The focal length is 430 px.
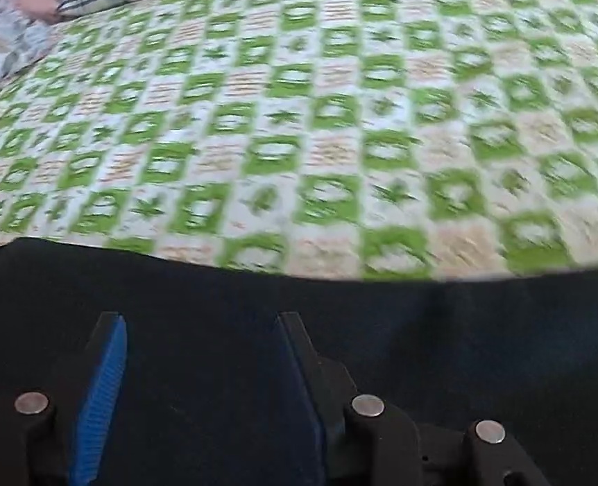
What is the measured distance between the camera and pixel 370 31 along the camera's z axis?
1.182ft

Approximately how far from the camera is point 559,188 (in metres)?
0.226

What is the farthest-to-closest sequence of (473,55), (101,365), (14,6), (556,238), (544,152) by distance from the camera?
(14,6)
(473,55)
(544,152)
(556,238)
(101,365)

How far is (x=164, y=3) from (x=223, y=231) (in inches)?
14.24

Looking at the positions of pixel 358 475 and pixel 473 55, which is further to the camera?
pixel 473 55

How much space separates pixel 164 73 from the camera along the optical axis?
1.215ft

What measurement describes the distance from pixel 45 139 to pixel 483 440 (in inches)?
16.19

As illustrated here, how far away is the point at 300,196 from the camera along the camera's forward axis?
10.12 inches

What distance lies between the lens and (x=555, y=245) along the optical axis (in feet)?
0.659

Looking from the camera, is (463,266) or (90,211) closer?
(463,266)

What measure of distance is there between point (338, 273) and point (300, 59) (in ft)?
0.729

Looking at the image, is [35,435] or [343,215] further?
[343,215]

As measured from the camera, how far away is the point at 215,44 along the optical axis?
380mm

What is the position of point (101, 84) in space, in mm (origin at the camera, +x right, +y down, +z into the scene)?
(-197, -164, 381)

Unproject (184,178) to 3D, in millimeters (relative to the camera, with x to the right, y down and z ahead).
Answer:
(-78, -45, 285)

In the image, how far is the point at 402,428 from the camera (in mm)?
76

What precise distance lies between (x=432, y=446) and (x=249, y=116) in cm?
28.7

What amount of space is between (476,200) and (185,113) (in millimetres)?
235

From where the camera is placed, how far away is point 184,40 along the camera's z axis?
0.392 meters

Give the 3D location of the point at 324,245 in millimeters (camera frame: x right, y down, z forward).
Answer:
(14, 1, 232)

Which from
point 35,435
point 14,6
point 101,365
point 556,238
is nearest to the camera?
point 35,435

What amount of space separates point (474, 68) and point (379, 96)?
0.092 metres

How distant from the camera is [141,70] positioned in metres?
0.378
